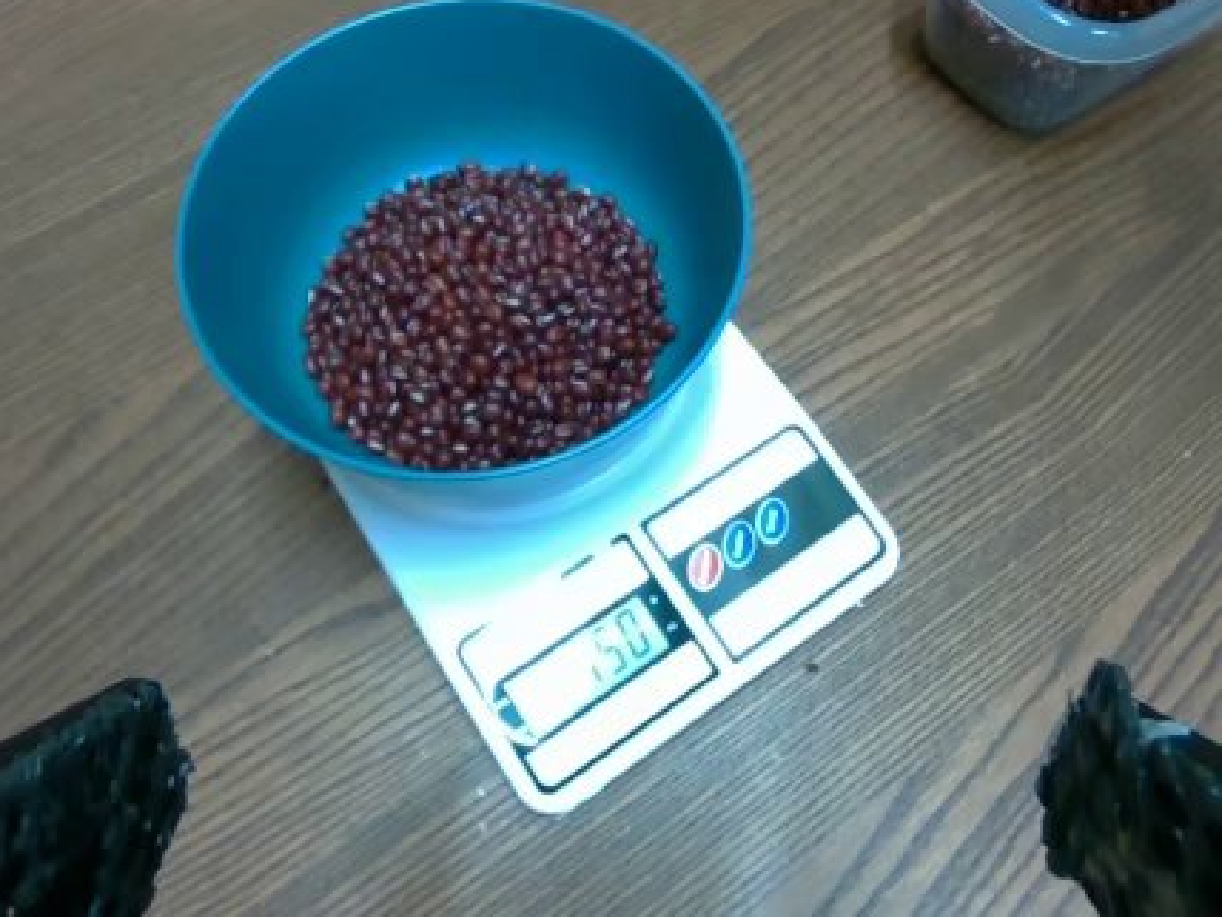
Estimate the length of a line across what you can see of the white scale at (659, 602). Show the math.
Actual size ≈ 15.1 cm
Edge pixels: (430, 650), (810, 425)
Size in pixels = √((810 − 430)² + (650 − 425)²) = 442 px
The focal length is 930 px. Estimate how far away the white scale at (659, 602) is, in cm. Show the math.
Distance = focal length × actual size ÷ size in pixels = 930 × 15.1 ÷ 442 = 31.8 cm
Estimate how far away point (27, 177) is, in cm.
40.0
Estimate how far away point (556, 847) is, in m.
0.295
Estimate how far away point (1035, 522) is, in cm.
34.0
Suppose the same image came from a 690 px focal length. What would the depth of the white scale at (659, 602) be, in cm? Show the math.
Distance = focal length × actual size ÷ size in pixels = 690 × 15.1 ÷ 442 = 23.6 cm
